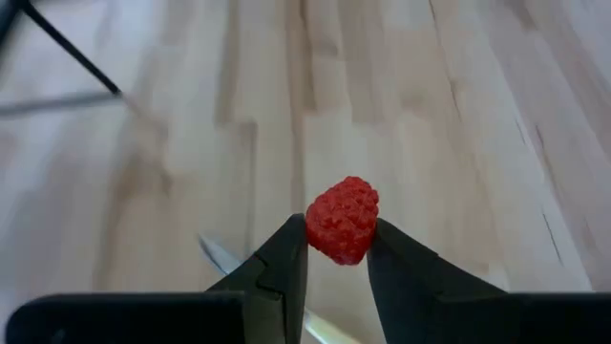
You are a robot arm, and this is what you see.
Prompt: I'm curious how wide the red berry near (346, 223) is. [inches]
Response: 0.8 in

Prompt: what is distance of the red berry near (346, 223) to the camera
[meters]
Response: 0.093 m

